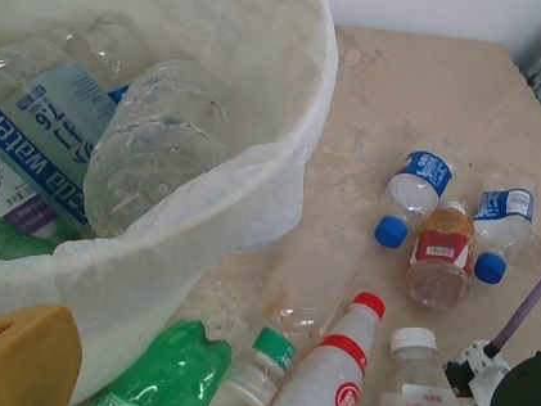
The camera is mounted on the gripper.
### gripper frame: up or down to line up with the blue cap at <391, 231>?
Down

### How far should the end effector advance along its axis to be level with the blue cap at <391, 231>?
~13.7 inches

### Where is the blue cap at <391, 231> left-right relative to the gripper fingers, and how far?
Right 2.8 inches

